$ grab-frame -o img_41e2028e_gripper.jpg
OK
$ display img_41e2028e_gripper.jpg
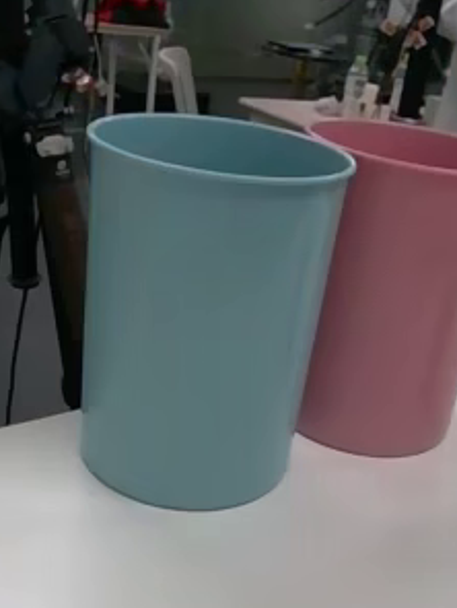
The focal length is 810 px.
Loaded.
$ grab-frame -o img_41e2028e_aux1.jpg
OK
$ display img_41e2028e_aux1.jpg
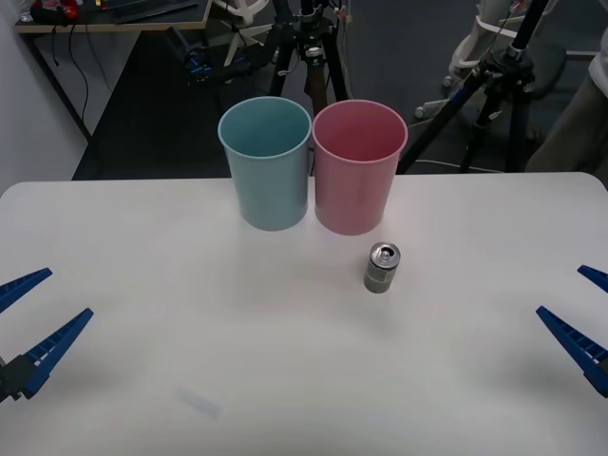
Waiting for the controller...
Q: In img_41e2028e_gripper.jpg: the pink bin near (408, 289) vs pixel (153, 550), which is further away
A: The pink bin near (408, 289).
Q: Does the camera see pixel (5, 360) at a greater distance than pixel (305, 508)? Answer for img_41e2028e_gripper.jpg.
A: Yes.
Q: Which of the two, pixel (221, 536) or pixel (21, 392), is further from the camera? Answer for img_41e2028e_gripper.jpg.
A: Pixel (21, 392).
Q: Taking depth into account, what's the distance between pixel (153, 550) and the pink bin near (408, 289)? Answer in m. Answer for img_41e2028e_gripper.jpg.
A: 0.227 m.
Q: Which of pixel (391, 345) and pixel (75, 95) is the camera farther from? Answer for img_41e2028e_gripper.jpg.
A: Pixel (75, 95).
